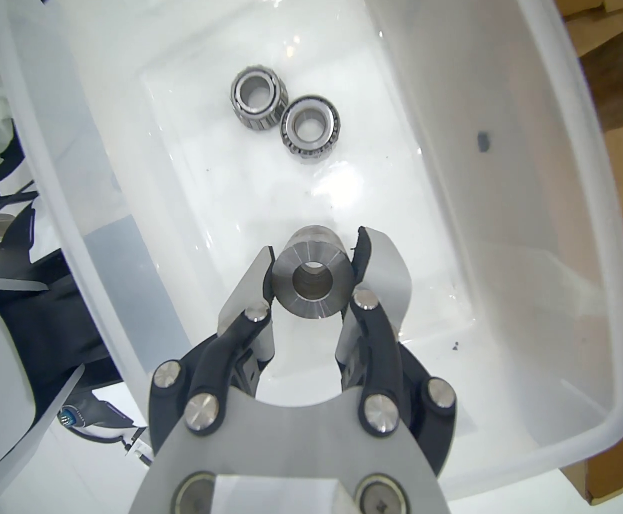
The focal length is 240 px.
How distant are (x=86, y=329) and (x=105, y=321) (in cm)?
54.3

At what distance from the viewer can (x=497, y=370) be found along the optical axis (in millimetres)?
182

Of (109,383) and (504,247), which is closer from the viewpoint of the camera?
(504,247)

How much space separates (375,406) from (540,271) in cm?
10.8

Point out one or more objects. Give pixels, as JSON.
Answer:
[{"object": "steel sleeve", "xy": [312, 285]}]

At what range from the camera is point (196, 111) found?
165 mm

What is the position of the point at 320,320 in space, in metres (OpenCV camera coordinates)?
(0.006, 0.049, 0.188)

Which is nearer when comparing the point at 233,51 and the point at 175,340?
the point at 233,51

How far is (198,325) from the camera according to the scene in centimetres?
19.6

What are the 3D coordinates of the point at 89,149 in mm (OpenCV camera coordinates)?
(-181, -87, 174)

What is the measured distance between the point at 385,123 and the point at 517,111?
0.283 feet

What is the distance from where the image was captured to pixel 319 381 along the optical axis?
19.9 centimetres

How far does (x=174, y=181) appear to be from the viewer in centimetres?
17.6

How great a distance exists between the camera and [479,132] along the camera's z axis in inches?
4.26

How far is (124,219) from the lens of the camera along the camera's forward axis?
0.603 ft

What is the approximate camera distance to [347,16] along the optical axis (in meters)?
0.145

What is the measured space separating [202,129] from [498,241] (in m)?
0.207

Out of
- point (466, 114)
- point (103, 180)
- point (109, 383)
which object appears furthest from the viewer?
point (109, 383)
